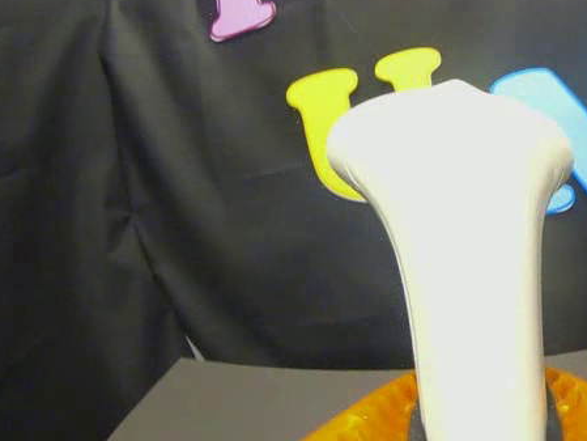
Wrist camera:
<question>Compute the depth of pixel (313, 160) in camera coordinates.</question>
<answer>0.841 m</answer>
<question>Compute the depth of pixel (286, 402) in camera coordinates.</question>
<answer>0.429 m</answer>
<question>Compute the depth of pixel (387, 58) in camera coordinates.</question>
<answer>0.756 m</answer>
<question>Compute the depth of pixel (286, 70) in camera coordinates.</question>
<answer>0.822 m</answer>
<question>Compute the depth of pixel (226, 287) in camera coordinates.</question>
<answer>0.963 m</answer>
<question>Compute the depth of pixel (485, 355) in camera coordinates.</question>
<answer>0.098 m</answer>
